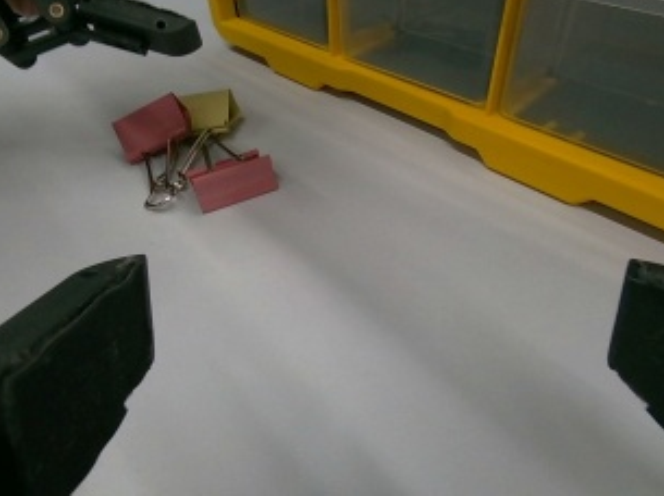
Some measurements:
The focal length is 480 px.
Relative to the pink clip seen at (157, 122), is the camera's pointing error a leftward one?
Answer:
No.
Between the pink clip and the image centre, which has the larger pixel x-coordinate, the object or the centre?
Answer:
The centre.
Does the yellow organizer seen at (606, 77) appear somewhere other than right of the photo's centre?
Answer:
No.
